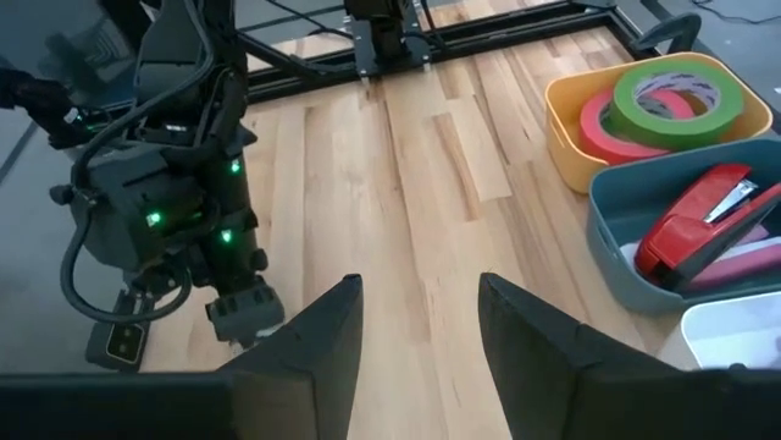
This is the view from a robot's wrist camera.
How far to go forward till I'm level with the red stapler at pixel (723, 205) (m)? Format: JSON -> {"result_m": 0.254}
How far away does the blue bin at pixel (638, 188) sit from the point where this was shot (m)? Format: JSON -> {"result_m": 0.422}
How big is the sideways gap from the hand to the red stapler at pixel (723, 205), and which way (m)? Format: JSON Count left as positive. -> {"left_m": -0.304}
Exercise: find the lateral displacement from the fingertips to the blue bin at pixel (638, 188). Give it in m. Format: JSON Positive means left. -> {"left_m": -0.259}
